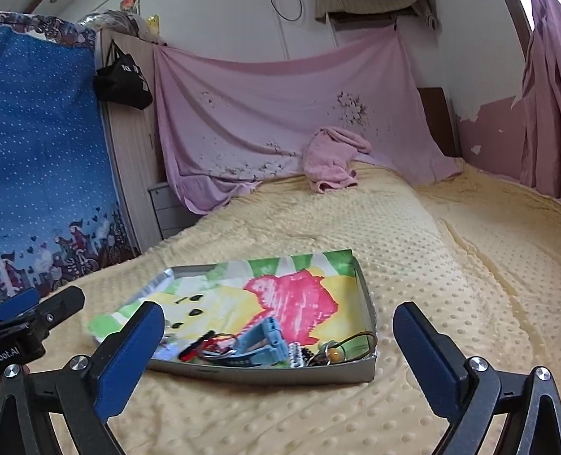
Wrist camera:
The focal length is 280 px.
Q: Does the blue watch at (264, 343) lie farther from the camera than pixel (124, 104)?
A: No
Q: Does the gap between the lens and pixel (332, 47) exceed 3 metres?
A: No
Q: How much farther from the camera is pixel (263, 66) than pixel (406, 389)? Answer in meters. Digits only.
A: 1.39
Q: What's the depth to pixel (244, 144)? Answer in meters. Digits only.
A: 1.52
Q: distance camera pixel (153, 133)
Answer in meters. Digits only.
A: 1.58
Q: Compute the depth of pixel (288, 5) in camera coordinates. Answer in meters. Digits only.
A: 1.45
